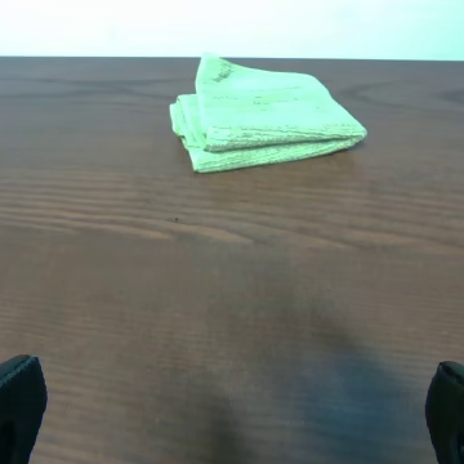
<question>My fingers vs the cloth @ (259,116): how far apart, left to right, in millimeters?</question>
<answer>Right 25 mm</answer>
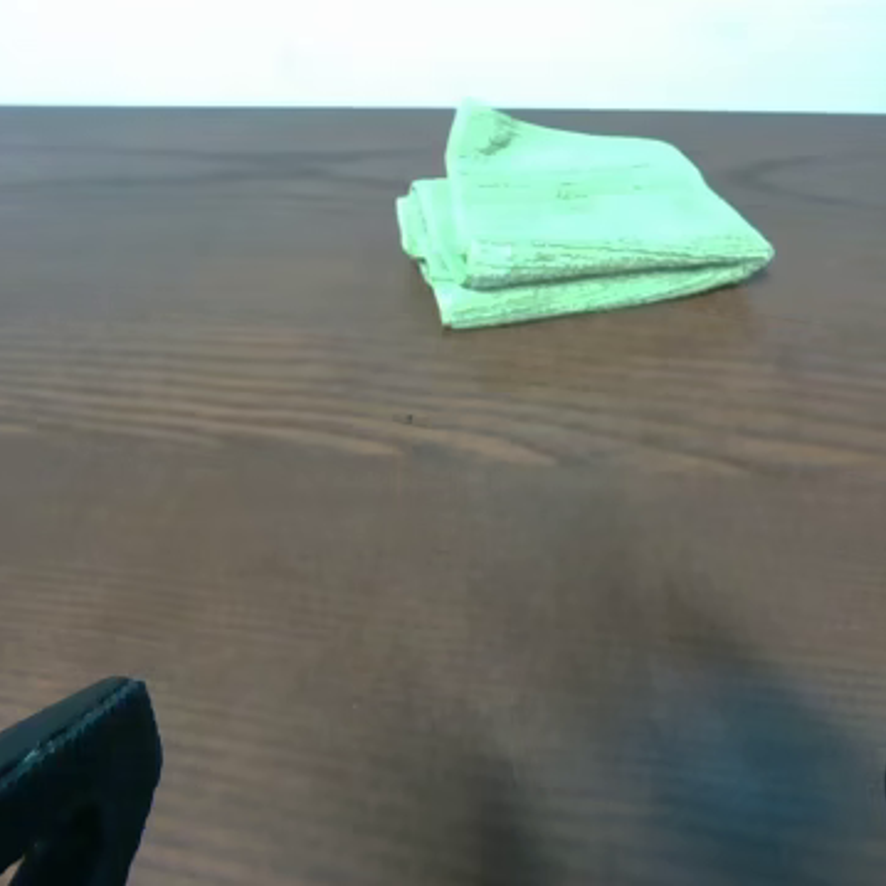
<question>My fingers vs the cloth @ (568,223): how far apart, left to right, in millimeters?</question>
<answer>Right 24 mm</answer>
